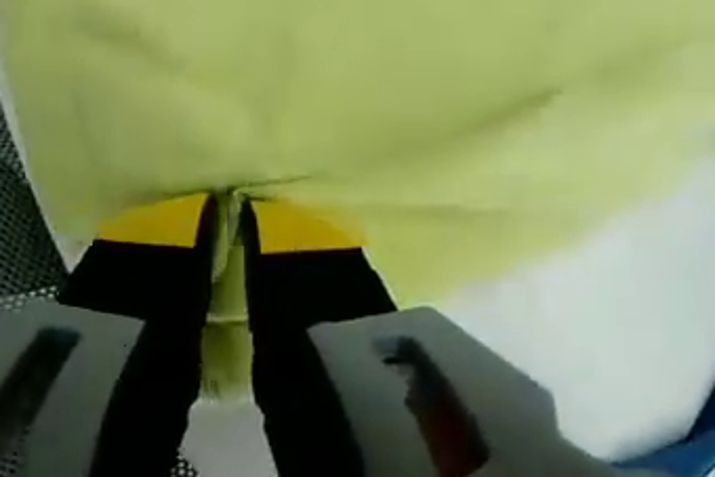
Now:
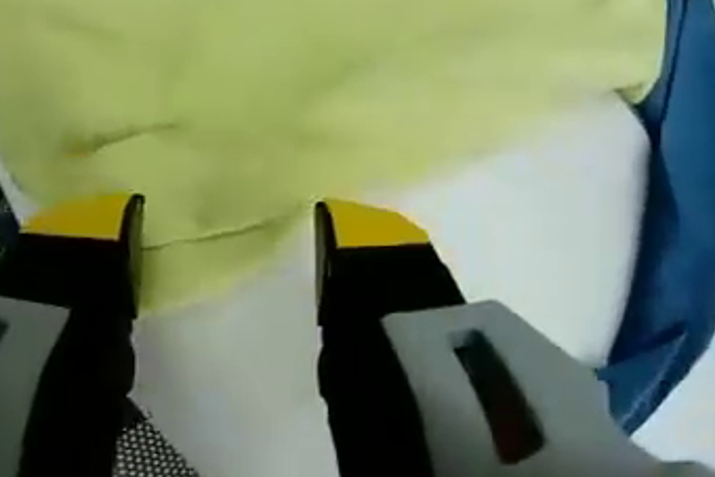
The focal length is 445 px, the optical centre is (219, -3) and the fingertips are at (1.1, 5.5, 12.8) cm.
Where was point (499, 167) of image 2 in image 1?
[634, 231]
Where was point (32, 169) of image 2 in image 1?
[88, 223]
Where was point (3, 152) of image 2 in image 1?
[51, 207]
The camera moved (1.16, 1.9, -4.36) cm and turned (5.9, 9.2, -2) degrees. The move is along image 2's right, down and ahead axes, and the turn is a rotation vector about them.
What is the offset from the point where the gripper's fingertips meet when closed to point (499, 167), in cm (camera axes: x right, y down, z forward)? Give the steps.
Match in image 1: (634, 231)
Lens distortion: too large to triangulate
Estimated depth ≈ 13.4 cm
Right of the camera ≈ 10.5 cm
Down from the camera ≈ 6.4 cm
Offset = (right, down, depth) − fingertips = (10.5, 6.4, 13.4) − (1.1, 5.5, 12.8) = (9.4, 0.9, 0.6) cm
Between the fingers? no
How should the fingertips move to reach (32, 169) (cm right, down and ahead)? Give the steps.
Match in image 1: (88, 223)
Lens distortion: large, but it has little effect on this depth
Corrected for the turn = (88, 223) rotated by (-5.9, -9.2, 2) degrees = (-16, 296)
Shift in y = 296 − 169 = 127 px
Pixels from centre = 296 − (-3) = 299 px
Depth = (focal length × move down − pixels from centre × move ahead) ÷ shift = (445 × 1.9 − 299 × (-4.36)) ÷ 127 = (845.5 − (-1303.64)) ÷ 127 = 2149.14 ÷ 127 = 16.9 cm
Right of the camera ≈ -8.0 cm
Down from the camera ≈ 7.4 cm
Offset = (right, down, depth) − fingertips = (-8.0, 7.4, 16.9) − (1.1, 5.5, 12.8) = (-9.1, 1.9, 4.1) cm
Between the fingers? no
